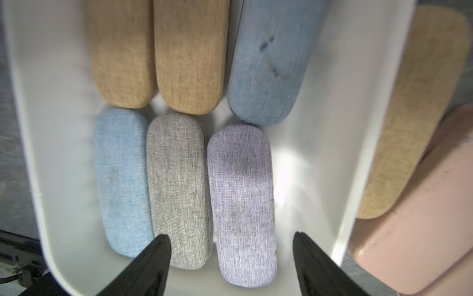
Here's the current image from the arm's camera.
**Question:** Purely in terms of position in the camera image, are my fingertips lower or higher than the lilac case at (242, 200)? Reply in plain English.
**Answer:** The fingertips are lower in the camera image.

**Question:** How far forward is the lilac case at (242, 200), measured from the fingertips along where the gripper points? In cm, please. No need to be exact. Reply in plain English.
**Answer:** Moving straight along its axis, the tool tip reaches the level of the lilac case after 5 centimeters.

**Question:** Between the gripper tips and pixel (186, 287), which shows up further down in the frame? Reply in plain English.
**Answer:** In the frame, pixel (186, 287) appears further down.

